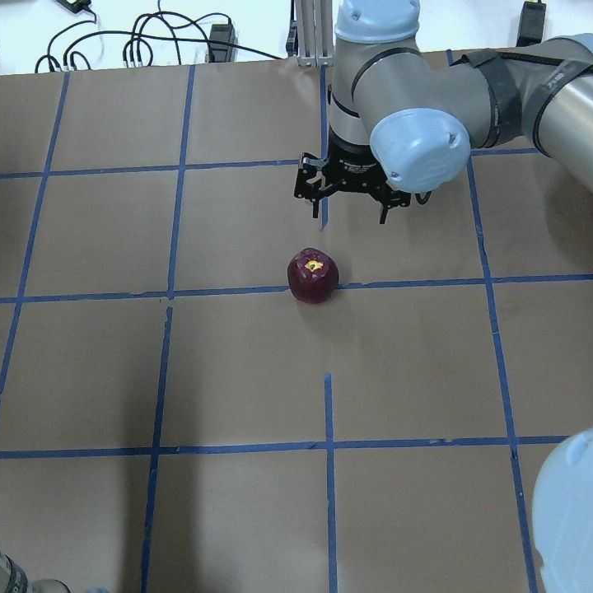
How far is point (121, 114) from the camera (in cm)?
104.9
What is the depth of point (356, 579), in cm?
71.4
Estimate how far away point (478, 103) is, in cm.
47.9
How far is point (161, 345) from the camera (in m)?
0.86
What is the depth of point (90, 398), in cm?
83.1
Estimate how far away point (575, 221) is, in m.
0.91
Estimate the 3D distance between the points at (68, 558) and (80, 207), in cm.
54.8
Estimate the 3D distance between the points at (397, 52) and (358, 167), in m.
0.16
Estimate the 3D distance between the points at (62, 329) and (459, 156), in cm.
66.3
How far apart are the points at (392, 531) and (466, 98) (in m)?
0.54
